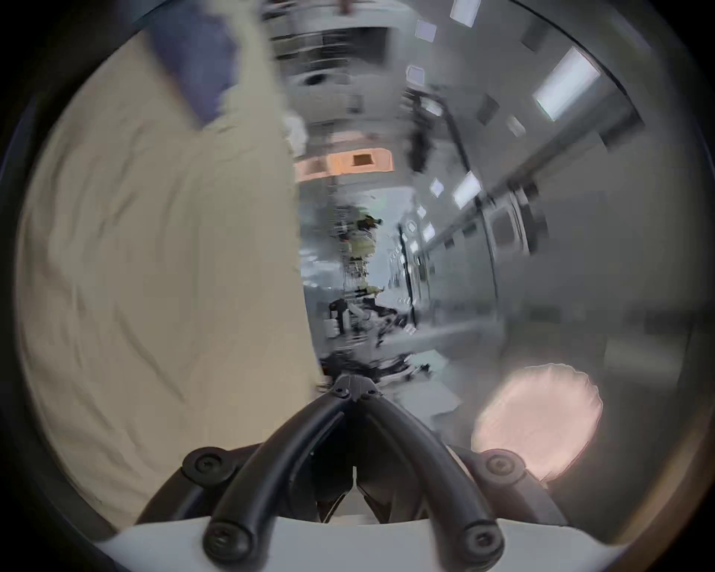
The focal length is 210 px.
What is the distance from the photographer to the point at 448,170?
6591 millimetres

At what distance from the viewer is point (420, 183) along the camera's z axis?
7.067m

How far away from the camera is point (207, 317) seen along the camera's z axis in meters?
0.366

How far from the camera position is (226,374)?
382 millimetres

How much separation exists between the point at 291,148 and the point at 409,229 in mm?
6744

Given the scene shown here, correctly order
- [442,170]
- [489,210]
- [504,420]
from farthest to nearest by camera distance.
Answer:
[442,170] → [489,210] → [504,420]

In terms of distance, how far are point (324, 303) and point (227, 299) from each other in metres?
3.594

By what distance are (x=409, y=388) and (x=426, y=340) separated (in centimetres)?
285.5

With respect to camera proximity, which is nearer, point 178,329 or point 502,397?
point 178,329

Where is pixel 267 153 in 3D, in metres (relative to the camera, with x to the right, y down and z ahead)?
(-0.373, -0.548, 0.715)

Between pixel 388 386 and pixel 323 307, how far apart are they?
1.863 m

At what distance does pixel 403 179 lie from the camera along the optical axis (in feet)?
21.655

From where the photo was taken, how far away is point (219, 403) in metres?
0.330

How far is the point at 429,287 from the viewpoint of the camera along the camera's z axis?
728.6 centimetres

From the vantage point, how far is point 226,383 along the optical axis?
0.374 m

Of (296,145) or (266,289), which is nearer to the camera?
(266,289)

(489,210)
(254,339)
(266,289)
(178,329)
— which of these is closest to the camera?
(178,329)

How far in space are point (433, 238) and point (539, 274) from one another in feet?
13.204

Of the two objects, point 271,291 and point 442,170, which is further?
point 442,170

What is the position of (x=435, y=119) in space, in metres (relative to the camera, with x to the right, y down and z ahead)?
(2.716, -5.867, 5.596)

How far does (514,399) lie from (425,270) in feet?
21.543

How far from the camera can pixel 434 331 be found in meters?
5.918

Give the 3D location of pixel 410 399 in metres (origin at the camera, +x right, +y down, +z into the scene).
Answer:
(0.802, 1.716, 2.868)
